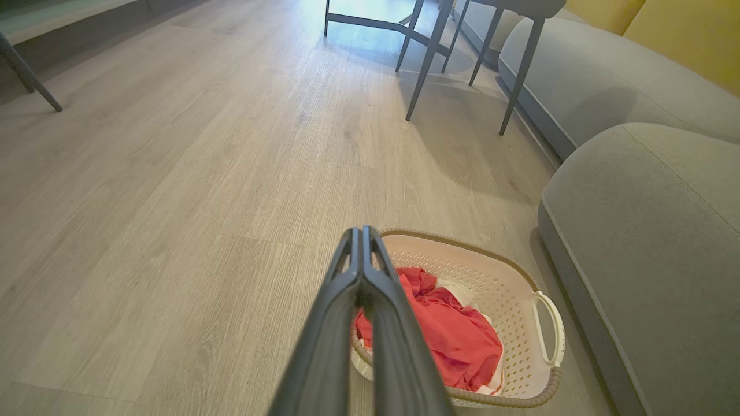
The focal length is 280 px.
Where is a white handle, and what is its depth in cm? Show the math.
Location: (553, 361)
Edge pixels: (543, 294), (557, 366)
Apparent size = sqrt((557 - 543)^2 + (366 - 294)^2) = 73 px
True size ≈ 10.1 cm
Depth = focal length * true size / apparent size = 280 * 10.1 / 73 = 38.7 cm
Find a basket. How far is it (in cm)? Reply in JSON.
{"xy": [461, 263], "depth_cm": 51.4}
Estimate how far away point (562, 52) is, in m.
1.078
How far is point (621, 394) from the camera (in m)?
0.417
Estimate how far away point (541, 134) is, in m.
1.170
